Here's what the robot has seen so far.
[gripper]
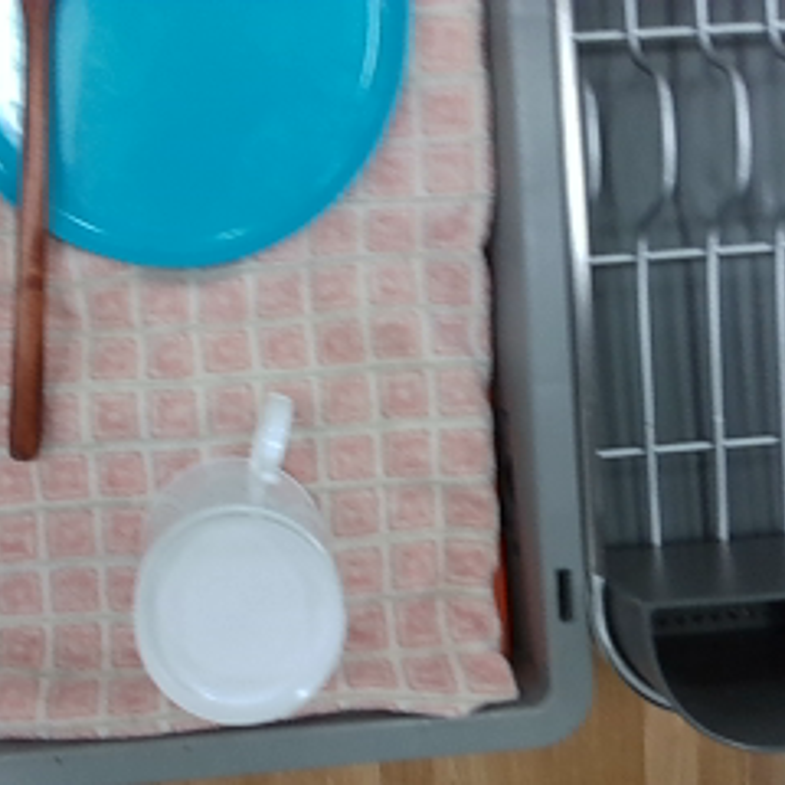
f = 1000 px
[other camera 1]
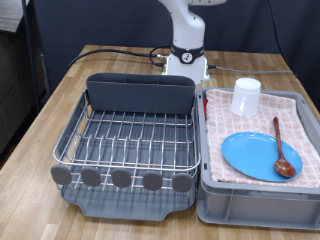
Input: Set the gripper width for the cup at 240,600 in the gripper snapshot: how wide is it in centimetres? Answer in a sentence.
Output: My estimate is 6.2 cm.
